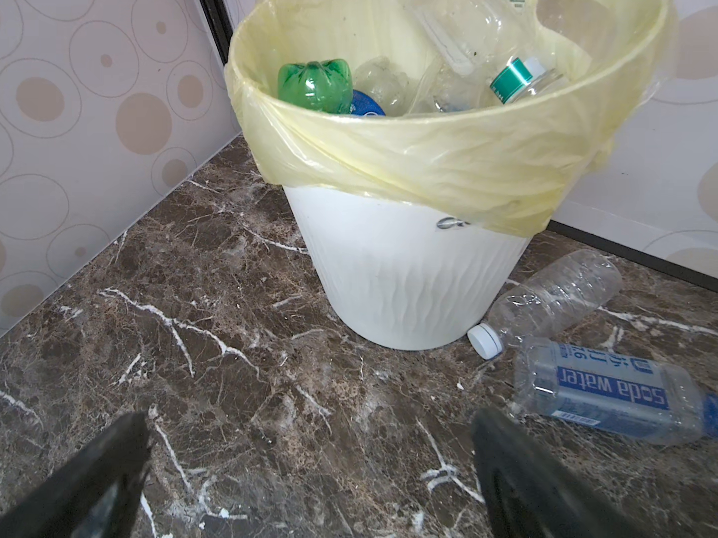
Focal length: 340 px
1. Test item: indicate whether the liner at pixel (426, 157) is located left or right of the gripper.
Right
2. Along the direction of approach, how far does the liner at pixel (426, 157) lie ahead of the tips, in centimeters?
9.5 cm
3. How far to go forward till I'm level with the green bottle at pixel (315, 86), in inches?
8.6 in
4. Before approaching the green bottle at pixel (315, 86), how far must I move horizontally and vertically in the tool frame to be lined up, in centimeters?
Right by 0.8 cm / up by 6.8 cm
